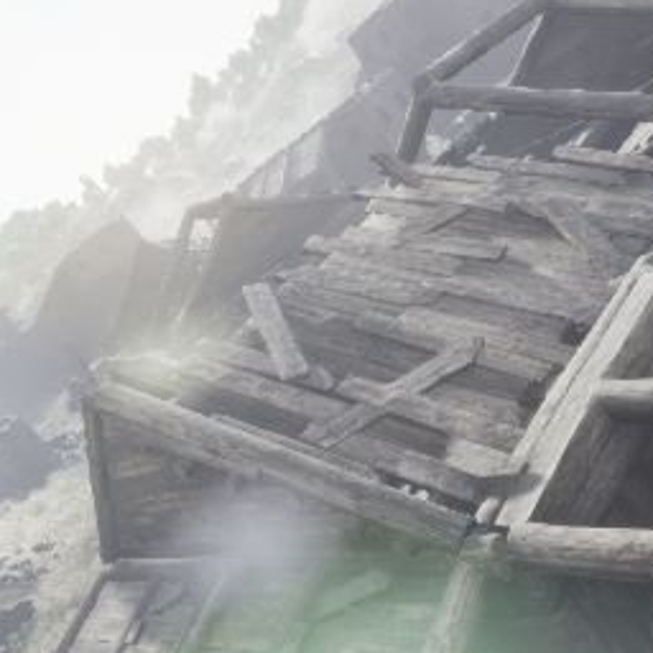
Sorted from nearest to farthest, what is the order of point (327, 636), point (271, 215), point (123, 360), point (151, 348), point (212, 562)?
point (327, 636) < point (212, 562) < point (271, 215) < point (151, 348) < point (123, 360)

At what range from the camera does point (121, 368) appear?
32919 millimetres

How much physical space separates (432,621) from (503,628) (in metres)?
1.01

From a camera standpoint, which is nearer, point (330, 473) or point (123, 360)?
point (330, 473)

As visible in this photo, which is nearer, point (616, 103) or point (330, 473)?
point (330, 473)

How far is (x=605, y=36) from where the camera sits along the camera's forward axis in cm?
1930

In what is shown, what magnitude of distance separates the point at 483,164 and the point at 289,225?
13213 mm

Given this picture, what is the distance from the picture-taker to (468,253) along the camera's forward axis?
12.1 meters

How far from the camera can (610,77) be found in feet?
64.4

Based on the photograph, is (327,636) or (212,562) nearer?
(327,636)

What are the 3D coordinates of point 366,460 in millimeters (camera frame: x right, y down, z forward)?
(403, 1562, 9325)

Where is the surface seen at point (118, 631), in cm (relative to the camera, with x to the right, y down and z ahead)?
(-336, 493, 1229)

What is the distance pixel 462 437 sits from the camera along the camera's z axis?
30.9 feet

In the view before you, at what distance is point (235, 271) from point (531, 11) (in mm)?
11126

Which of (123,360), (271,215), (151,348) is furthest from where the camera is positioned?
(123,360)

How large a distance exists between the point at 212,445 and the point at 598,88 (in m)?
14.1

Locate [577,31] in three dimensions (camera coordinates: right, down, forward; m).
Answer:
(5.13, -6.09, 19.55)

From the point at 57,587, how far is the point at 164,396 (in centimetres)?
1285

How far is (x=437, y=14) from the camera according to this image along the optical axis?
51.2 metres

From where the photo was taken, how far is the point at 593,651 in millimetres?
7899

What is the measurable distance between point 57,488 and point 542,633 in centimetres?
2855

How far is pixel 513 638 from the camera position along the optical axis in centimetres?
835

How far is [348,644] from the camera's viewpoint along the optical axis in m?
8.47
